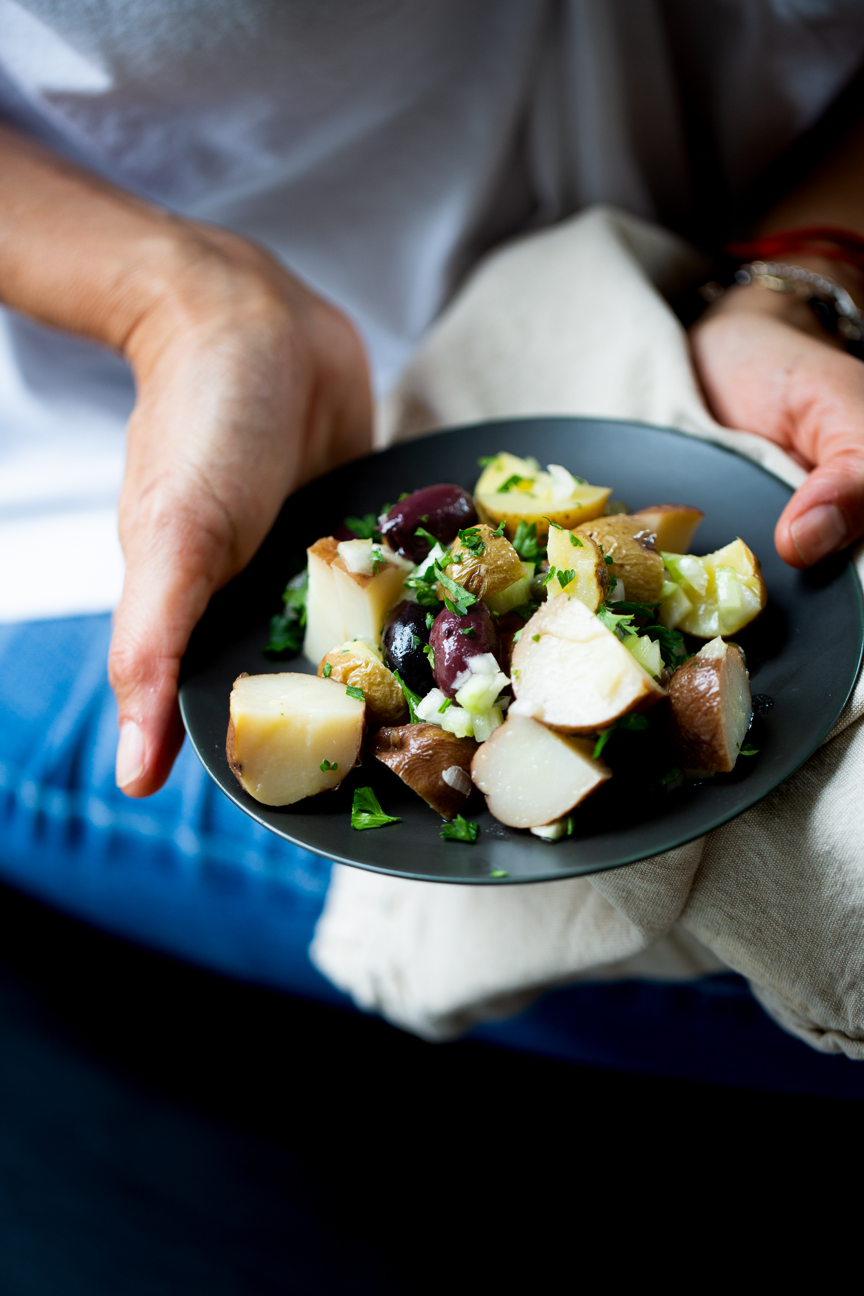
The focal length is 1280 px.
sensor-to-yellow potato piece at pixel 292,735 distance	33.7 cm.
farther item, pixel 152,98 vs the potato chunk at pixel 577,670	Pixel 152,98.
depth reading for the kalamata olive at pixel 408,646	36.0 cm.
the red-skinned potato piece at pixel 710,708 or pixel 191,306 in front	The red-skinned potato piece at pixel 710,708.
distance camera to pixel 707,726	32.5 cm.
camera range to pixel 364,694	35.6 cm.
